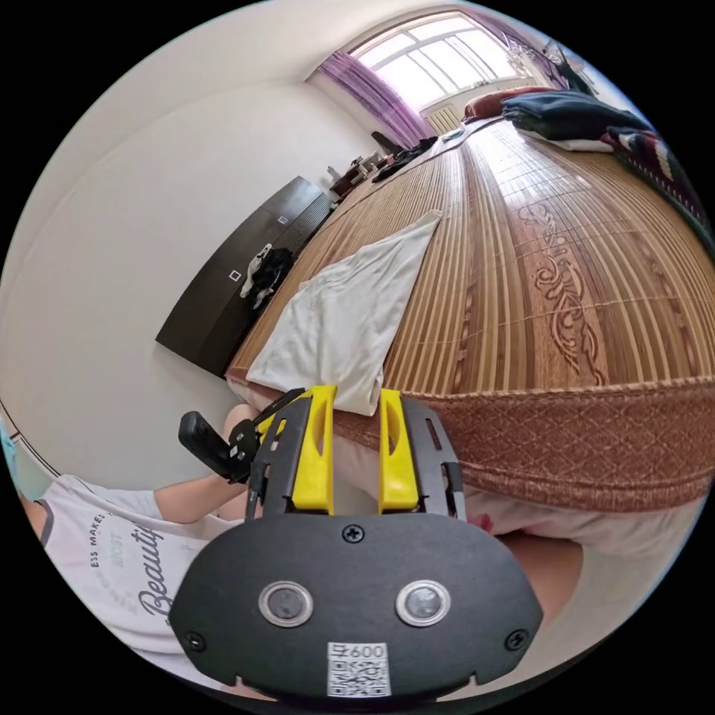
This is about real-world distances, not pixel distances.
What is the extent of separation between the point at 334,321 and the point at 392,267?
7.47 inches

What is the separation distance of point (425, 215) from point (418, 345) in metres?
0.403

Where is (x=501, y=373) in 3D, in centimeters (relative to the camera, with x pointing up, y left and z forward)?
(-0.4, -14.3, 17.7)

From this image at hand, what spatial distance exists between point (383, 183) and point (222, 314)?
159.3 cm

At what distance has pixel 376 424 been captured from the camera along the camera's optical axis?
0.283 m

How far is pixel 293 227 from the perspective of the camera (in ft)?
6.184

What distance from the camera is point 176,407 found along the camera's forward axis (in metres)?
1.416

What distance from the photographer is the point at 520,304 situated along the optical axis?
18.2 centimetres

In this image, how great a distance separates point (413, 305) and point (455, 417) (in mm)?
215

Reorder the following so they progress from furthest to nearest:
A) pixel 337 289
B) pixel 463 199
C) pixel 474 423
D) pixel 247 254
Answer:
pixel 247 254 → pixel 337 289 → pixel 463 199 → pixel 474 423

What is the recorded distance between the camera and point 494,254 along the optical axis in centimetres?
24.2

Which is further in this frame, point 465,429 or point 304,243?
point 304,243

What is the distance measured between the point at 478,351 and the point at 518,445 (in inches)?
4.58

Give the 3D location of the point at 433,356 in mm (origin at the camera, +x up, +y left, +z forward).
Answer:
(18, -107, 276)

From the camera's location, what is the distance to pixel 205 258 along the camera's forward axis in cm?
147.3

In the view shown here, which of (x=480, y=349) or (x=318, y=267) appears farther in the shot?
(x=318, y=267)

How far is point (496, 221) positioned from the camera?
0.257 meters

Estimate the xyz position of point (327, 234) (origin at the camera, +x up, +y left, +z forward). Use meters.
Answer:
(0.878, 0.190, 1.198)

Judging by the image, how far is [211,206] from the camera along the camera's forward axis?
4.596 ft

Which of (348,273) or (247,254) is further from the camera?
(247,254)

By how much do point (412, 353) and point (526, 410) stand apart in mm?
184

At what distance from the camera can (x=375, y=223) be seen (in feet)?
2.330

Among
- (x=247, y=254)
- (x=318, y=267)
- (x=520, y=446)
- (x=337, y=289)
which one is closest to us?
(x=520, y=446)
